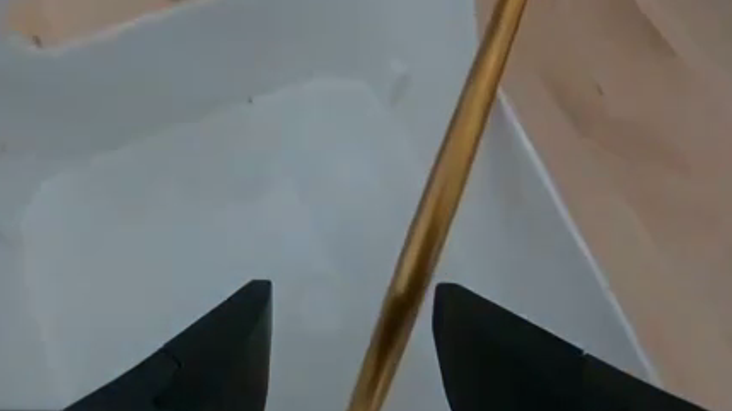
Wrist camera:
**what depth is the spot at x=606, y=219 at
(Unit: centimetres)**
Close to 18.3 centimetres.

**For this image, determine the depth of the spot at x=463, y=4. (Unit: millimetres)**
Looks like 199 millimetres.

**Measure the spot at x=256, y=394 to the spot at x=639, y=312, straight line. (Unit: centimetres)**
My estimate is 13.4 centimetres.

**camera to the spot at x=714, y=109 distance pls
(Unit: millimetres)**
Roughly 198 millimetres.

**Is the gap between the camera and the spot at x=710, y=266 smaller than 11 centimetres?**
no

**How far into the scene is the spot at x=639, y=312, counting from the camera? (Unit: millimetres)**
Looks like 175 millimetres.

